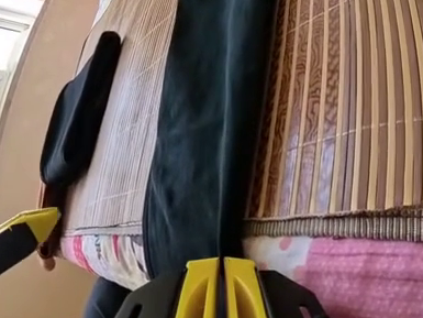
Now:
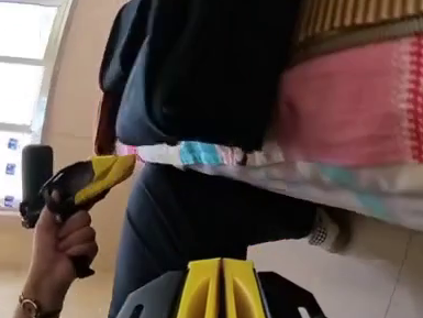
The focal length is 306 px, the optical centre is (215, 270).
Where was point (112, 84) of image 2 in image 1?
[55, 176]
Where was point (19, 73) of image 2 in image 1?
out of view
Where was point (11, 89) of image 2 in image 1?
out of view
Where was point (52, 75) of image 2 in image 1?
out of view
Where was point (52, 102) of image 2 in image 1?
out of view
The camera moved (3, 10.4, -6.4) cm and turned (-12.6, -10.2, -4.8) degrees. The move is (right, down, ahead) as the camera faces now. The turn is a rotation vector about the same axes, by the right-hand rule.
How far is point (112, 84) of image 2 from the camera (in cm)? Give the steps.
Same point in image 1: (55, 176)
Lens distortion: too large to triangulate
Estimated depth ≈ 65.7 cm
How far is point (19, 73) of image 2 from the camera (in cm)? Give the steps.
Same point in image 1: out of view, so can't triangulate
Estimated depth ≈ 134.8 cm
